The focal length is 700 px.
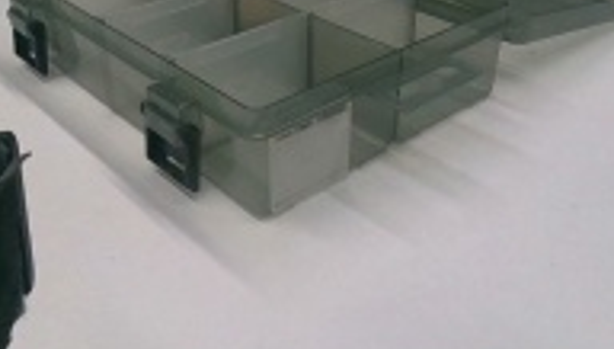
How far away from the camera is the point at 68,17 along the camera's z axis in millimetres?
271

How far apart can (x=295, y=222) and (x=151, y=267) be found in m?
0.047

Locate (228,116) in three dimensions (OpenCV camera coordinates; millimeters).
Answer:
(-23, -17, 205)

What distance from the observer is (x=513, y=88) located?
0.993ft

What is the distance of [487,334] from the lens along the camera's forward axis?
0.189 metres

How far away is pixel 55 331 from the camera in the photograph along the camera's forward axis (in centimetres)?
19.0

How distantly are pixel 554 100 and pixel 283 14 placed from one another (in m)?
0.121

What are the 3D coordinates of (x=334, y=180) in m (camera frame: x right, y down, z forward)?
(0.009, 0.002, 0.242)

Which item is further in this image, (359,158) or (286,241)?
(359,158)

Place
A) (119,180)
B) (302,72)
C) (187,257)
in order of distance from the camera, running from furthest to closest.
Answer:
(302,72), (119,180), (187,257)

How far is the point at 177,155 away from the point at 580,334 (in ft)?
0.430

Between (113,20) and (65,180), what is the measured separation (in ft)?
0.209

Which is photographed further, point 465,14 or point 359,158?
point 465,14

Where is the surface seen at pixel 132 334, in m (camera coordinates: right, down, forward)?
(-0.046, 0.042, 0.189)

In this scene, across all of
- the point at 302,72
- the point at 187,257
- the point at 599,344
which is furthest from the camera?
the point at 302,72

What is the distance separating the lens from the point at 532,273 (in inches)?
8.17

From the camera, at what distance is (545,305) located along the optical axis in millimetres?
197

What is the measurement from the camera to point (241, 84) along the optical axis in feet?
0.836

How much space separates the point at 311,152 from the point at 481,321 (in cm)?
7.2

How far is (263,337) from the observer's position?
18.8 centimetres

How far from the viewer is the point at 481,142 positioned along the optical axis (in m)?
0.267

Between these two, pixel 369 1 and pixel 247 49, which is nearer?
pixel 247 49

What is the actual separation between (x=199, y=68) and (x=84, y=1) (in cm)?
9.7
